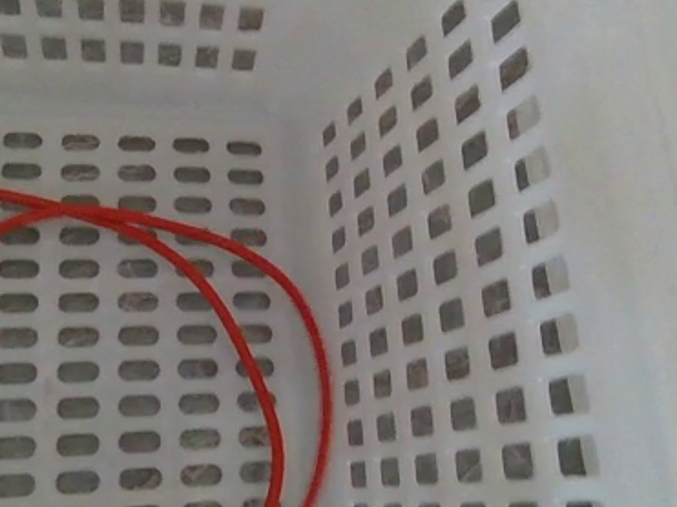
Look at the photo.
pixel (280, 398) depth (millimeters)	194
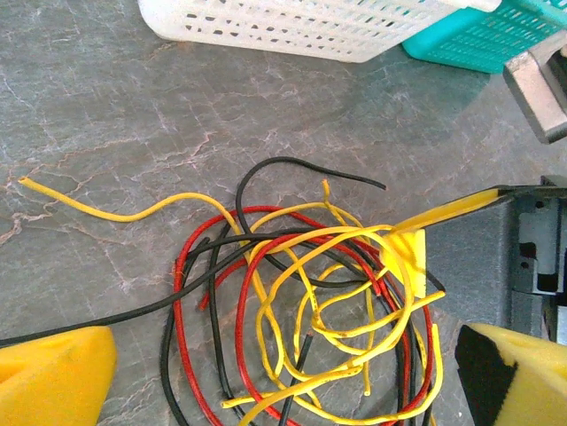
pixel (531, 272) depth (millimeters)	140
